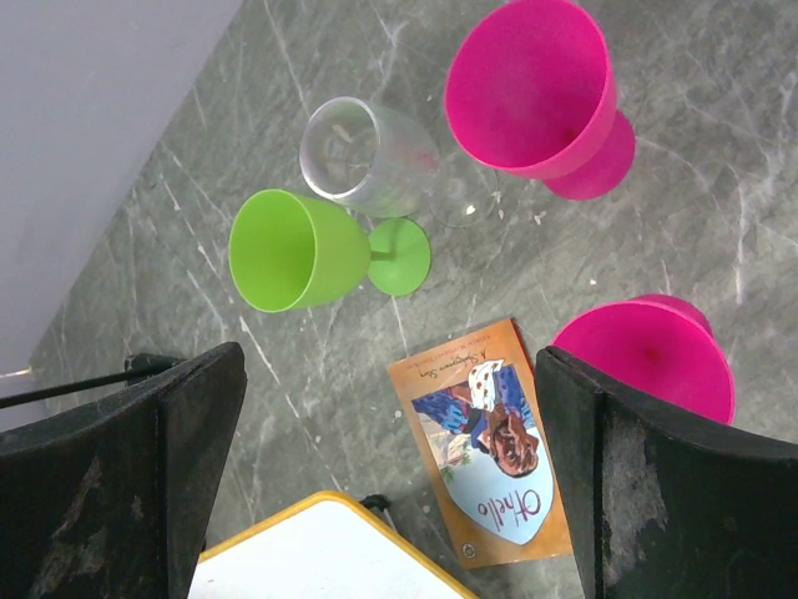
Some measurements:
Input: In a left-to-right mirrored copy of this picture, which half holds the pink bowl at (693, 377): right or left?
Output: Left.
Input: Counting objects from the left edge of the photo, would the orange book be counted before the green goblet?
Output: No.
Input: If a sheet were pulled sideways across the picture so it covered the green goblet before the orange book, which side would it come from, left or right?
Output: Left.
Input: Reading the image line by line, starting at the top like a page of text, which of the green goblet or the orange book comes earlier?
Output: The green goblet.
Input: In standard image coordinates, is the x value of the pink bowl at (693, 377) greater than half the image width?
Output: Yes.
